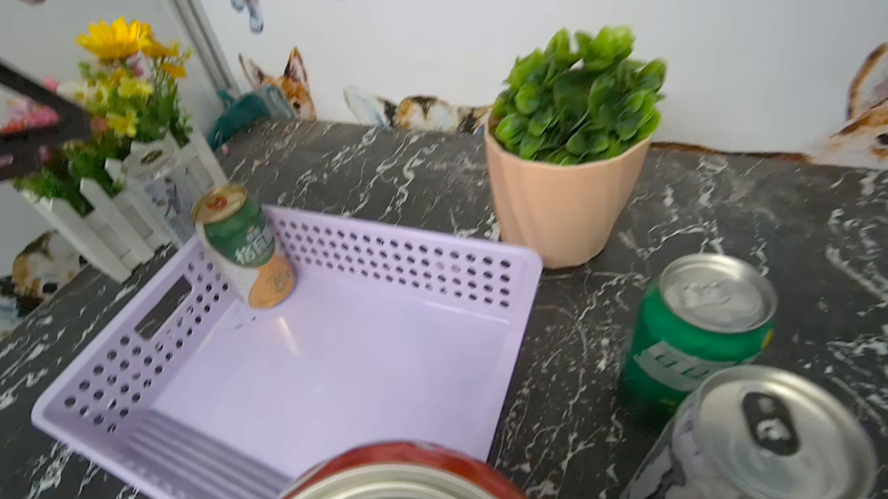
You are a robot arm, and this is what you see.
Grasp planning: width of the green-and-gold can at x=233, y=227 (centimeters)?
6.1
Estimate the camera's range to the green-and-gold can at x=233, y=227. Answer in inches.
15.0
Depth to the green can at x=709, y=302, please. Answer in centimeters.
22.6
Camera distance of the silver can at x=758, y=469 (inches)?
5.9
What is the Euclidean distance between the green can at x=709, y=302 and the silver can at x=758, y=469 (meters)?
0.105
